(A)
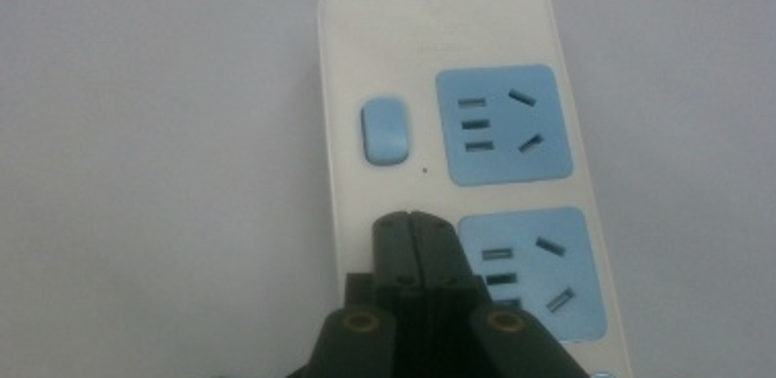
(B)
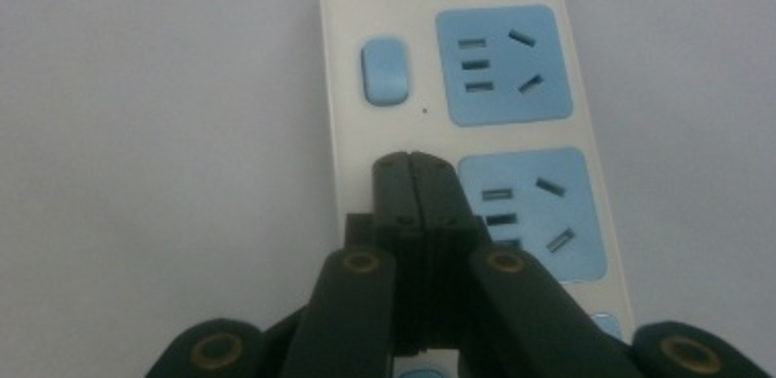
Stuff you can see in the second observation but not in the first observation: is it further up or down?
Down.

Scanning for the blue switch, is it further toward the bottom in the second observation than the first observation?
No.

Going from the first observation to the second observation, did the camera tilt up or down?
Down.

